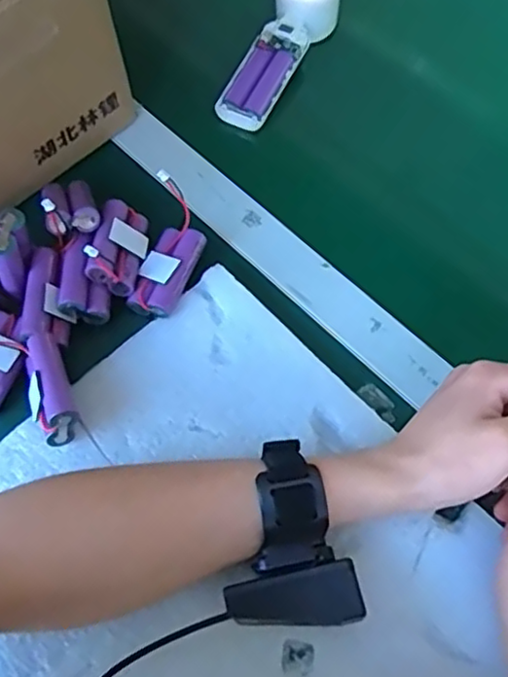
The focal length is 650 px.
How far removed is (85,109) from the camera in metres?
0.467

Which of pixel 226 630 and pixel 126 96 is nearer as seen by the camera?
pixel 226 630

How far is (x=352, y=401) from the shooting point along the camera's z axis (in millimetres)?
427

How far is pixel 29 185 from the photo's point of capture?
477 mm

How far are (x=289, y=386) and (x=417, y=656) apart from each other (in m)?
0.167

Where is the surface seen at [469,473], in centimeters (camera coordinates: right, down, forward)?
(11.0, 6.8, 33.9)

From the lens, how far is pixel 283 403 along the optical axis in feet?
1.379

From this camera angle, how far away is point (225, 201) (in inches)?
19.56

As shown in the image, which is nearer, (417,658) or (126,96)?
(417,658)

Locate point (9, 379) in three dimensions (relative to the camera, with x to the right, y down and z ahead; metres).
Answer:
(-0.160, 0.027, 0.425)

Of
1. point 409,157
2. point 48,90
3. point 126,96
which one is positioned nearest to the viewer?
point 48,90

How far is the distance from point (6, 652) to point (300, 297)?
11.09 inches

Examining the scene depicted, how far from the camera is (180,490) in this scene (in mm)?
339

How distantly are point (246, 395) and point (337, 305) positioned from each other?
0.097m

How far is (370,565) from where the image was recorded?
0.388 m

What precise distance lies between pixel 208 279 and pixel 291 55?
22.5cm

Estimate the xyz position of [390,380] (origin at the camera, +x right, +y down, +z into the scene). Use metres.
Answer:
(0.092, 0.028, 0.444)

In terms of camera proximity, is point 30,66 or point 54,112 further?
point 54,112

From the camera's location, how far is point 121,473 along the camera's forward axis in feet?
1.155

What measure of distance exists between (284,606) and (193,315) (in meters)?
0.192

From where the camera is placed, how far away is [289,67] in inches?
21.08

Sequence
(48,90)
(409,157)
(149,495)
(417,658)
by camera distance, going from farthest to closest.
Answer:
(409,157)
(48,90)
(417,658)
(149,495)

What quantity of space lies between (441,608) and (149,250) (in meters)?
0.293
